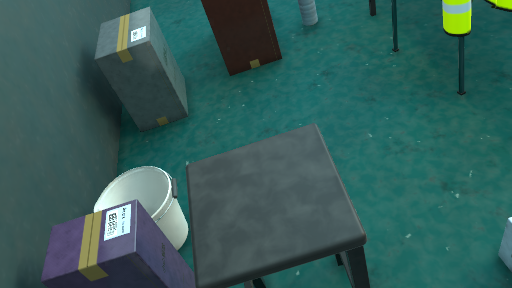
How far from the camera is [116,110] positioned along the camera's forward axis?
2.268m

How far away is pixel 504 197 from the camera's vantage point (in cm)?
140.4

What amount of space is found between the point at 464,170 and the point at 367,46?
2.932 feet

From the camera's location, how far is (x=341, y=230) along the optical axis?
2.543 ft

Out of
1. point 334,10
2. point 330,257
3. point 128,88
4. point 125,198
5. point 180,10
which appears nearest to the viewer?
point 330,257

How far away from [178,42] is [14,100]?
4.780ft

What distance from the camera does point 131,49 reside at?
1.847 metres

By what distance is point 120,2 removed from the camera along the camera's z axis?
3.061 meters

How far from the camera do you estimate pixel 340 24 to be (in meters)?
2.363

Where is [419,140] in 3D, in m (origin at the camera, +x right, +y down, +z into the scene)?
(0.641, -0.014, 1.660)

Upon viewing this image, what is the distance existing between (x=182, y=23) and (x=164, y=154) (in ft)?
4.049

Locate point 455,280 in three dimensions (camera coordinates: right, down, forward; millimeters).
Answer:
(595, 407, 1264)

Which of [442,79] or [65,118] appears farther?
[442,79]

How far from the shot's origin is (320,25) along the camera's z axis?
94.85 inches

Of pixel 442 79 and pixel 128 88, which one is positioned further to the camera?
pixel 128 88

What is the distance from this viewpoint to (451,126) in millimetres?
1665

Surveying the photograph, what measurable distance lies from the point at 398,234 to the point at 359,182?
257 millimetres

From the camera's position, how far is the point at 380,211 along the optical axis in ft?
4.889

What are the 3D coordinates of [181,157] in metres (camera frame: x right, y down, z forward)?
(-0.344, 0.062, 1.956)

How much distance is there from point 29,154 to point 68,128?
328 mm

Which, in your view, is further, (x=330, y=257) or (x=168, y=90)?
(x=168, y=90)

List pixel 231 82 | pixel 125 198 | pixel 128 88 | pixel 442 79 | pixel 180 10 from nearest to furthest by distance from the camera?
pixel 125 198 < pixel 442 79 < pixel 128 88 < pixel 231 82 < pixel 180 10

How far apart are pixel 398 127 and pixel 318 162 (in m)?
0.954
